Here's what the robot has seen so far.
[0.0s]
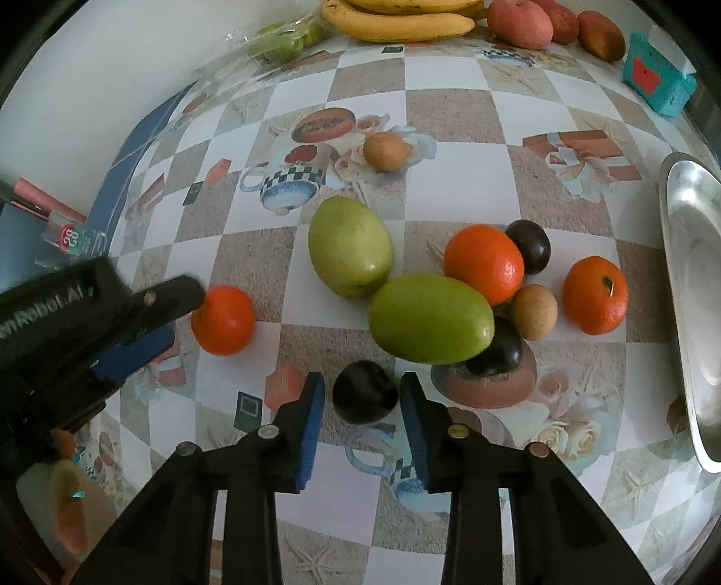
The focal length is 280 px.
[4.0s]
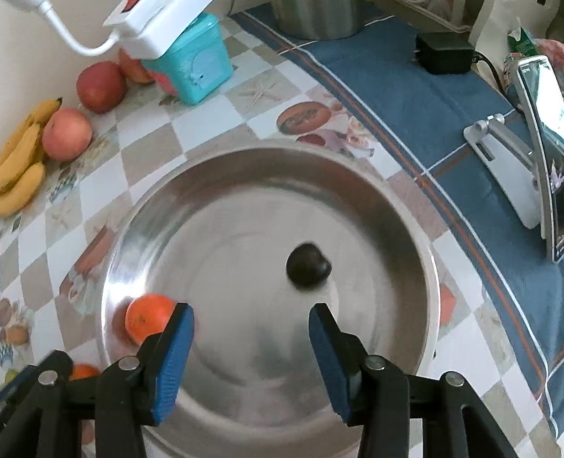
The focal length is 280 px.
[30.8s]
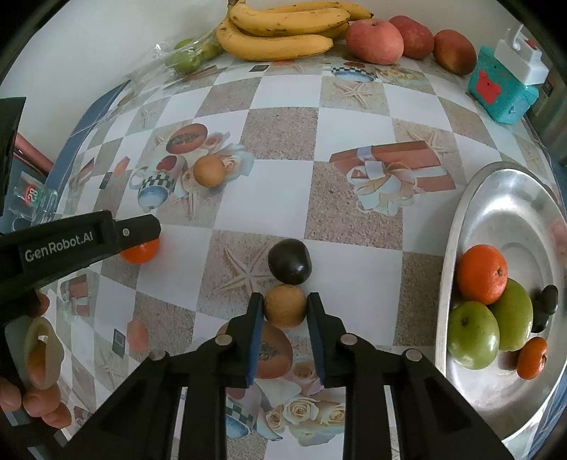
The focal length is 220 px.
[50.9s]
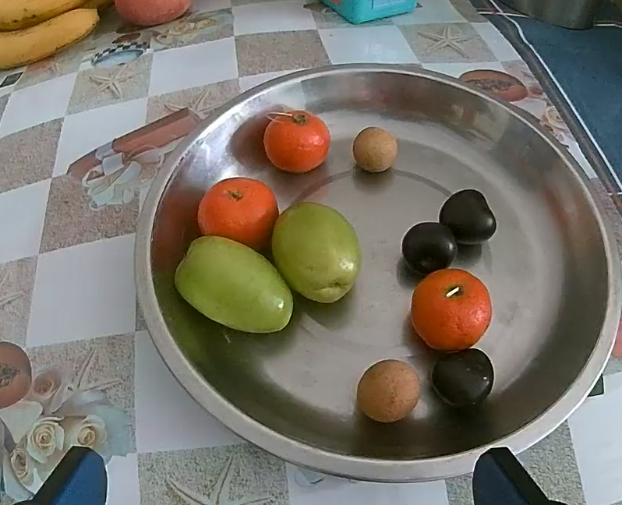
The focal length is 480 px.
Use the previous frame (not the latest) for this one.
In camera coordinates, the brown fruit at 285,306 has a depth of 0.107 m.
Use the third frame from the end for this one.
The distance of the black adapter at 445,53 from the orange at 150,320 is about 0.369 m.
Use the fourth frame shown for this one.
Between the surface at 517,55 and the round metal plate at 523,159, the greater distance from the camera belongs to the surface at 517,55.
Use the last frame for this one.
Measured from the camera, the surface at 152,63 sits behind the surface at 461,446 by 0.178 m.
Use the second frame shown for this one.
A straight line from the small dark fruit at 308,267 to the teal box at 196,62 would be 0.220 m long.
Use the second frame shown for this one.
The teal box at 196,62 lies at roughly 0.231 m from the camera.
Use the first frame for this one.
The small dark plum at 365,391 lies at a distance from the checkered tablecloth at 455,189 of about 0.117 m.
